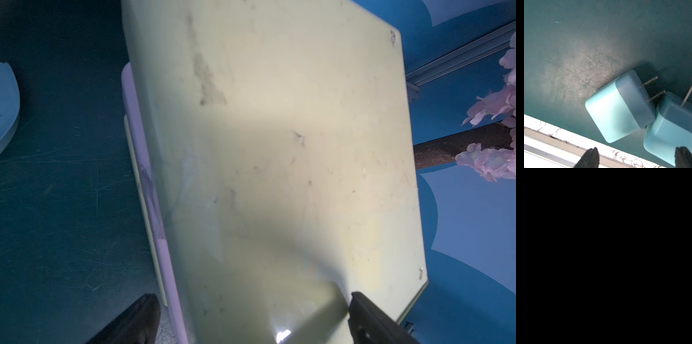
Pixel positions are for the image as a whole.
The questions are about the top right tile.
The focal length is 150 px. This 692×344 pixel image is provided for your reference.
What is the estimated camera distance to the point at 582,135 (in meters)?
0.166

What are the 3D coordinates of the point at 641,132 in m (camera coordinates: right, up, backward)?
(0.034, -0.045, -0.148)

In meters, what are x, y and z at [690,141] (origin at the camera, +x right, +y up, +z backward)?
(0.065, -0.042, -0.110)

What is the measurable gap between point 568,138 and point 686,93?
0.427 ft

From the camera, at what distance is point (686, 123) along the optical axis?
10.9cm

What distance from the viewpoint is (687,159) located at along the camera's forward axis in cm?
8.0

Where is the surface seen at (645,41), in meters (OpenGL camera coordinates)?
(0.034, 0.035, -0.127)

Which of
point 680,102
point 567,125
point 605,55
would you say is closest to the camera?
point 680,102

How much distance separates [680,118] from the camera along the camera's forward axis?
10.9 cm

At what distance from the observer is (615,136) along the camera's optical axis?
12.7 cm

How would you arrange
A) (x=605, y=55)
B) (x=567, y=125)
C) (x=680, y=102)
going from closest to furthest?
(x=680, y=102), (x=605, y=55), (x=567, y=125)

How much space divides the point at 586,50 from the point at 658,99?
8.0 cm

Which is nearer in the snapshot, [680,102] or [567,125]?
[680,102]

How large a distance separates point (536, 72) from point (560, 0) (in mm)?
69

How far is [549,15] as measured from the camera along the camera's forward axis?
14.5 centimetres

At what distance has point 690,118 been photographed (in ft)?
0.354

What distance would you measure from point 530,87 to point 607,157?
0.346 ft

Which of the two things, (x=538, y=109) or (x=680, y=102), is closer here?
(x=680, y=102)

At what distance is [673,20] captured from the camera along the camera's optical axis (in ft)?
0.384

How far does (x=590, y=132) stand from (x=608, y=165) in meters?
0.040

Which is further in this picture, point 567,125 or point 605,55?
point 567,125

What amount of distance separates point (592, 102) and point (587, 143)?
0.199 feet

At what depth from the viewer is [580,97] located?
0.156 meters
